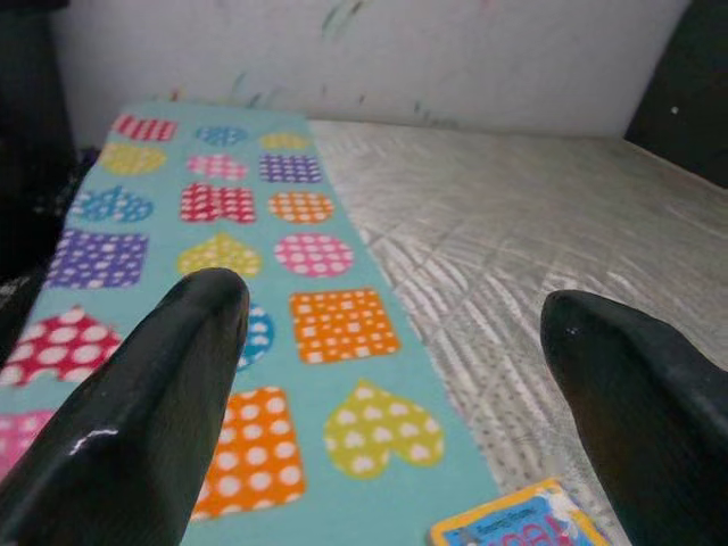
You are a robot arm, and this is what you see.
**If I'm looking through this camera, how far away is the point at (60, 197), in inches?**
roughly 30.4 in

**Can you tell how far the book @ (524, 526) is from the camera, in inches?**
roughly 15.2 in

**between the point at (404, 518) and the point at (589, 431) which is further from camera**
the point at (404, 518)

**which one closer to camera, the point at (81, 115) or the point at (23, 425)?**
the point at (23, 425)

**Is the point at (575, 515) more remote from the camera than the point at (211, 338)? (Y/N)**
Y

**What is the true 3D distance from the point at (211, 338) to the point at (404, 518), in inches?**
roughly 14.3 in

